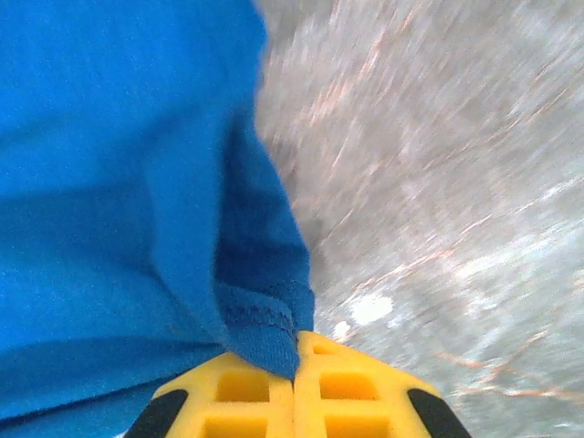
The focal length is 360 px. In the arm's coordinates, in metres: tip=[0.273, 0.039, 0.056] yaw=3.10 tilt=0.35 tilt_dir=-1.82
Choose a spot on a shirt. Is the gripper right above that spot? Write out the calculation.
Shirt: at (119, 182)
Spot straight below the gripper: (291, 314)
Error right in the picture ≈ -0.060 m
Error up in the picture ≈ 0.044 m
Picture right, in the arm's axes = (cos(yaw), sin(yaw)) = (cos(3.10), sin(3.10)) = (-0.999, 0.042)
Picture up, in the arm's axes = (-sin(yaw), cos(yaw)) = (-0.042, -0.999)
Move = error right * picture right + error up * picture up = -0.060 * (-0.999, 0.042) + 0.044 * (-0.042, -0.999) = (0.058, -0.046) m
Goal = tip + move = (0.273, 0.039) + (0.058, -0.046) = (0.331, -0.007) m
Length of the move = sqrt(0.058^2 + (-0.046)^2) = 0.074 m
Lined up (within 0.02 m)? 0.074 >= 0.02, so no
